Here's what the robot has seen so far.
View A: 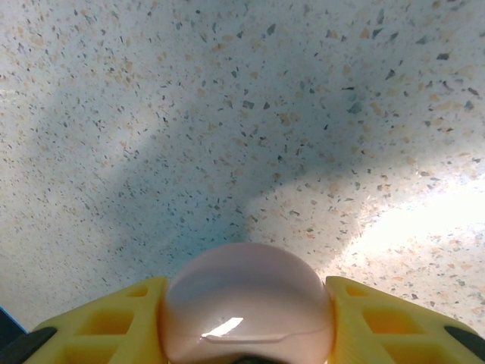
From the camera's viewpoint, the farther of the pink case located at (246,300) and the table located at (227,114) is the table.
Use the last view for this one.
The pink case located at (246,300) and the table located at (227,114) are 7.7 cm apart.
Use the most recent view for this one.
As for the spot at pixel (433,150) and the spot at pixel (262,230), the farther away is the spot at pixel (262,230).
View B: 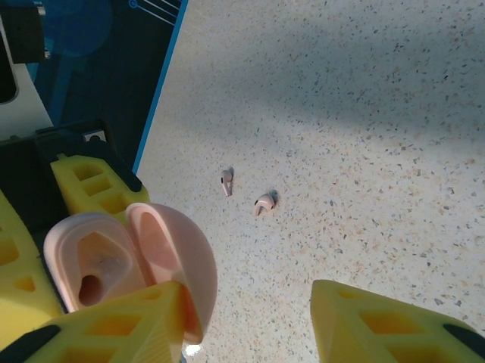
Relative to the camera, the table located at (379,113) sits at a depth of 22.1 cm.
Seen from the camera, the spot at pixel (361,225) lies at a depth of 21.5 cm.
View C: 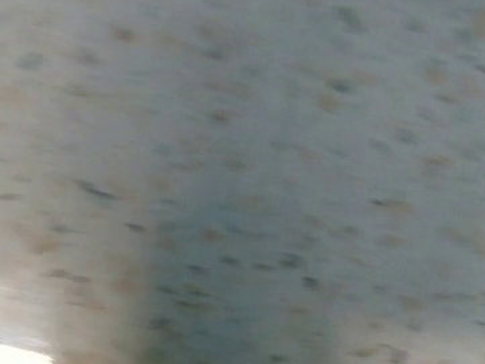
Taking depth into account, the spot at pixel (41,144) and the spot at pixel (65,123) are 0.6 cm apart.
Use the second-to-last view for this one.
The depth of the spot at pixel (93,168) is 12.7 cm.
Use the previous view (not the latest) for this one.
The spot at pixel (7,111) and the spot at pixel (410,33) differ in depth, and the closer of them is the spot at pixel (7,111).
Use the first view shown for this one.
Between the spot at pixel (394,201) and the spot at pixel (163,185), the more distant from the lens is the spot at pixel (163,185).
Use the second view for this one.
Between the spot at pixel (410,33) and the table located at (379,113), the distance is 6.0 cm.
